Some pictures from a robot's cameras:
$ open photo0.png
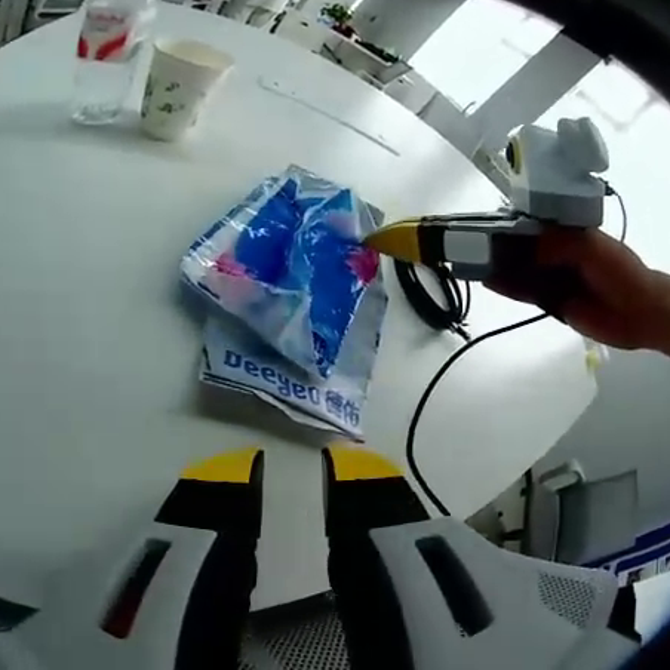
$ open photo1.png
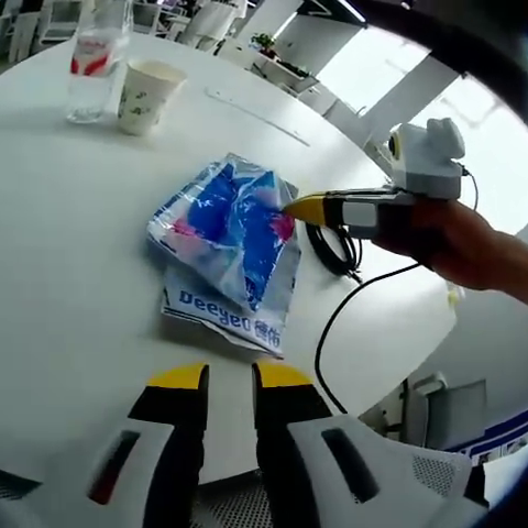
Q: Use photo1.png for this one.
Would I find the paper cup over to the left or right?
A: Left.
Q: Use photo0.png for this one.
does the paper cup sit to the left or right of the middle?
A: Left.
